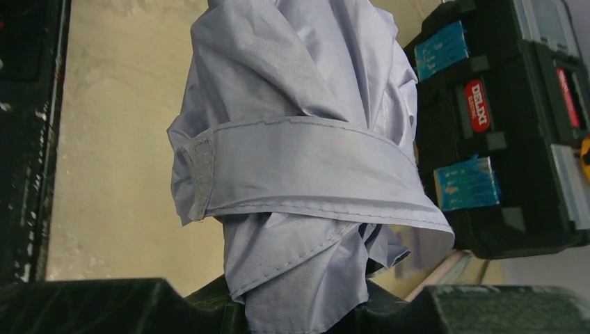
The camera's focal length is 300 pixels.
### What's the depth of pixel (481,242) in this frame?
41.0 cm

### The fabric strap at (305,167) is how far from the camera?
8.9 cm

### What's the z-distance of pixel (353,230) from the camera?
8.9 cm

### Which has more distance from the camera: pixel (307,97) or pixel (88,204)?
pixel (88,204)

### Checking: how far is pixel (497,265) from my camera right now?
57.3 cm

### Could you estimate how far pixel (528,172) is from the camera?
37.4 cm

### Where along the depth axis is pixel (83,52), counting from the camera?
36.8 cm

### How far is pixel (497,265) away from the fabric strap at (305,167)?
64.0 cm

